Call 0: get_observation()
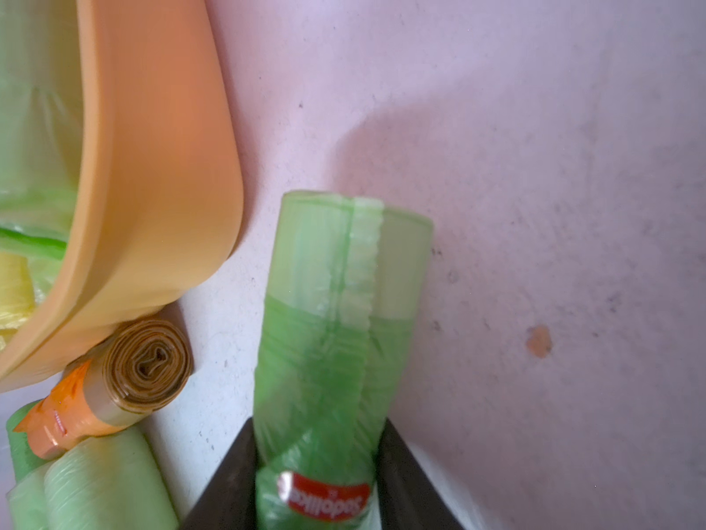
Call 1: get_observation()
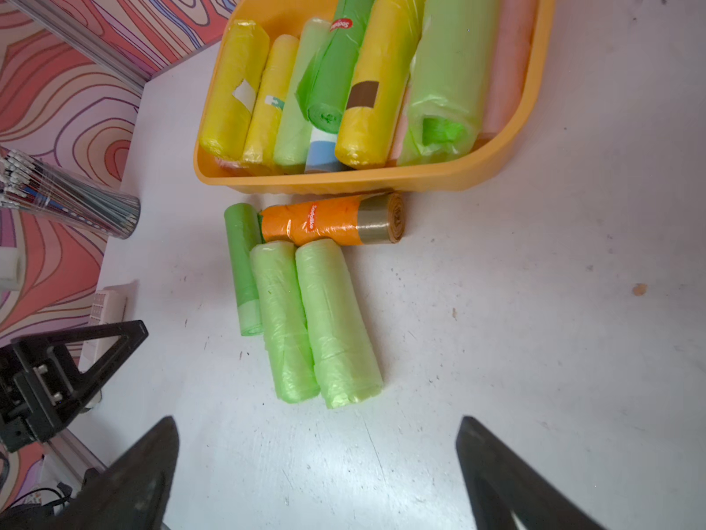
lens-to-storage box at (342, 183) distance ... 10.1 in
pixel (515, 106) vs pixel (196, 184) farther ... Pixel (196, 184)
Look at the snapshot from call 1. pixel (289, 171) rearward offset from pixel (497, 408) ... 4.1 in
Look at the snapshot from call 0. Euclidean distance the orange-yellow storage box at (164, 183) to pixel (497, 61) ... 4.3 in
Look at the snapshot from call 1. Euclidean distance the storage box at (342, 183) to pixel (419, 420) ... 7.8 in
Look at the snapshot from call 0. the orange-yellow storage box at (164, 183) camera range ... 3.5 in
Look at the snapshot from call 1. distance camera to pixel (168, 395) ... 15.6 in
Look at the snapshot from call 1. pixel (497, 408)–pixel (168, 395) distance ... 16.2 in
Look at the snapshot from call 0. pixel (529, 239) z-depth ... 3.6 in
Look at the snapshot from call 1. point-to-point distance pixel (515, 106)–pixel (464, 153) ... 1.7 in
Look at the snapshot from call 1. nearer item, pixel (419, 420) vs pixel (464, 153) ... Pixel (464, 153)
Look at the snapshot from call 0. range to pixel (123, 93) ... 3.1 in
